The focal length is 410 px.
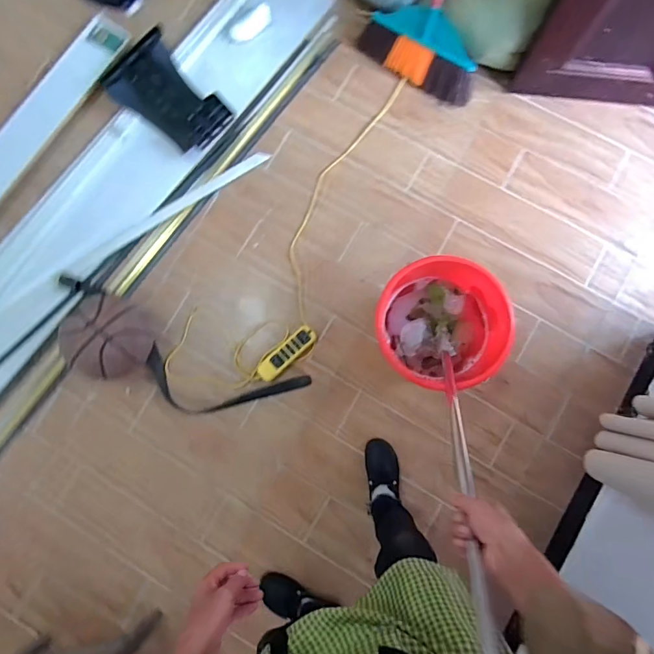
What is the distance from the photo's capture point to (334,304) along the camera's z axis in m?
1.226

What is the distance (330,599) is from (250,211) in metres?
1.125

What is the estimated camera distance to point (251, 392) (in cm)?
121.1

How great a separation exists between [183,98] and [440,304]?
1.027 metres

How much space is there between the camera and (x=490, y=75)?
131.7 centimetres

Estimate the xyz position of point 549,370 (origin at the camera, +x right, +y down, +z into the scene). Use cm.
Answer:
(65.1, 12.8, 120.0)

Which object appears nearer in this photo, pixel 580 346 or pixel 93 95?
pixel 580 346

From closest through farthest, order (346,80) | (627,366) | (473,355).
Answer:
(473,355) → (627,366) → (346,80)

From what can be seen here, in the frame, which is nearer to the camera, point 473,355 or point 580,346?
point 473,355

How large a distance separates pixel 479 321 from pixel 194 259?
853mm

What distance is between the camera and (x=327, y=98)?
135.1cm

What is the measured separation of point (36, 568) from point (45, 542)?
72mm

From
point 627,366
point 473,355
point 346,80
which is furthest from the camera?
point 346,80

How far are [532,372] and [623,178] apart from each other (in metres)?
0.662

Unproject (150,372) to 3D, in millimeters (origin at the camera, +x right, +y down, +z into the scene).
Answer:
(-519, 135, 1210)

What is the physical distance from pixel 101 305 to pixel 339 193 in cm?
75.1

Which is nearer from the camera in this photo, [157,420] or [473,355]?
[473,355]

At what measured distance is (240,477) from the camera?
1.191 m

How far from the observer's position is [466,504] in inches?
20.39

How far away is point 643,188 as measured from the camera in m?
1.248

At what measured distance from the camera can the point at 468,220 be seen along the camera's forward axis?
1264 mm

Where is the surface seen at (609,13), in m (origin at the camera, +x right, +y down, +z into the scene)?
(0.709, -0.786, 1.031)

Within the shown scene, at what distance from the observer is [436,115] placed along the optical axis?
51.38 inches
